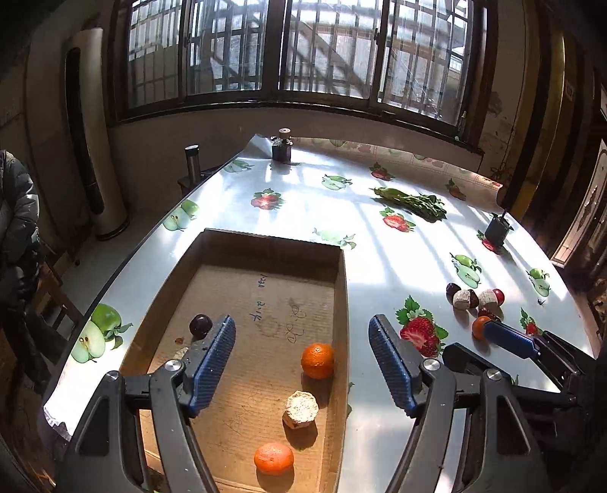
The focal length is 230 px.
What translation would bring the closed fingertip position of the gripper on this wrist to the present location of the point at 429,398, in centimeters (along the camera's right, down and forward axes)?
(3.9, 0.9, -7.7)

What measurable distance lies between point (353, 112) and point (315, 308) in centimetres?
121.3

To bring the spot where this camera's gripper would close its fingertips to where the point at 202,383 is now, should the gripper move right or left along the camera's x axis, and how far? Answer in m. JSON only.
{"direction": "left", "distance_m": 0.037}

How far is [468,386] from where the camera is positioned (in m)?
0.06

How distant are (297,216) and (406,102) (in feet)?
4.12

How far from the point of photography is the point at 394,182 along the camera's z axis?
0.61 meters

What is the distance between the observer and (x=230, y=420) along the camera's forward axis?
0.17 m

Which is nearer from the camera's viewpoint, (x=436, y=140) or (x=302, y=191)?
(x=302, y=191)

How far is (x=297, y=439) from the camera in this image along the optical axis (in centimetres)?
16.2

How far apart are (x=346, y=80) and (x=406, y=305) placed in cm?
137.2

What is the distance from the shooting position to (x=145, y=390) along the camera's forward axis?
60 millimetres

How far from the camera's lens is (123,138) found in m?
1.23

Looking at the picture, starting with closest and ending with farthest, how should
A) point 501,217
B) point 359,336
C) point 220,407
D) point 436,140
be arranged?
1. point 220,407
2. point 359,336
3. point 501,217
4. point 436,140

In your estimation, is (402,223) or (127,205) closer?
(402,223)

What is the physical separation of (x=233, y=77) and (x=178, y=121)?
456mm

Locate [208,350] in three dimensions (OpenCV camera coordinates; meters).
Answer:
(-0.040, 0.040, 0.087)

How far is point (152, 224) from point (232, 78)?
1249 millimetres

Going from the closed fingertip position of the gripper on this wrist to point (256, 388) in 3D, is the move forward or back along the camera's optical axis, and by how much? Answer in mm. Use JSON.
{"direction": "forward", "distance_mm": 66}

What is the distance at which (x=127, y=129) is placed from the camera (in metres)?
1.19

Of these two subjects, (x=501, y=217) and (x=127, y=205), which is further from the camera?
(x=127, y=205)

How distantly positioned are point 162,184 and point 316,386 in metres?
1.82

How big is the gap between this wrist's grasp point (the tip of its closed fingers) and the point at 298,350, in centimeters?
12.2

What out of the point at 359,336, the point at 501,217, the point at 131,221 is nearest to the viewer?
the point at 359,336

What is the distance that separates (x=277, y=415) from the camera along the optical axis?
0.584 feet

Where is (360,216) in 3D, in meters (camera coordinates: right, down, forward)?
(0.114, -0.077, 0.445)

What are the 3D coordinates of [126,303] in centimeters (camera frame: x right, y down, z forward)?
(-23.1, 6.3, 23.8)

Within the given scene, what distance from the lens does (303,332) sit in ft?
0.82
